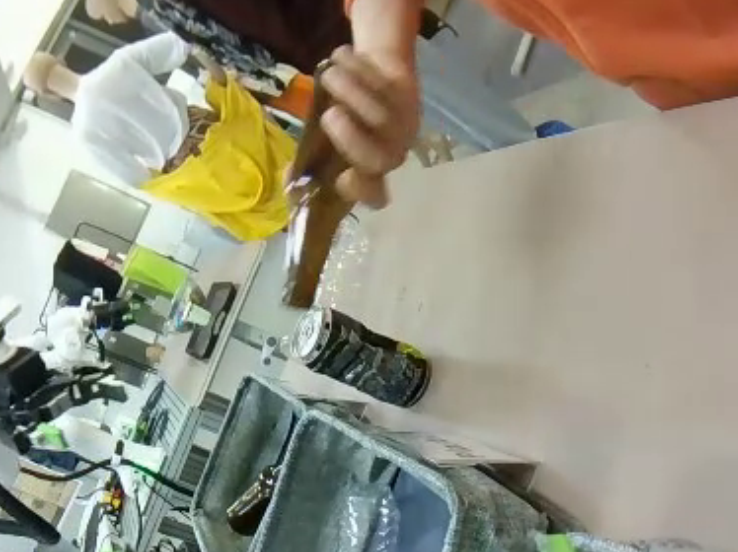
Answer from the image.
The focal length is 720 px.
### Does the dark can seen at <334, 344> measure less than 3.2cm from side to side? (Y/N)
N

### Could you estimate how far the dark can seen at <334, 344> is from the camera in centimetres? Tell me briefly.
Close to 63.7cm.

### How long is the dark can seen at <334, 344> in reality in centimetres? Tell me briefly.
13.6cm or so.

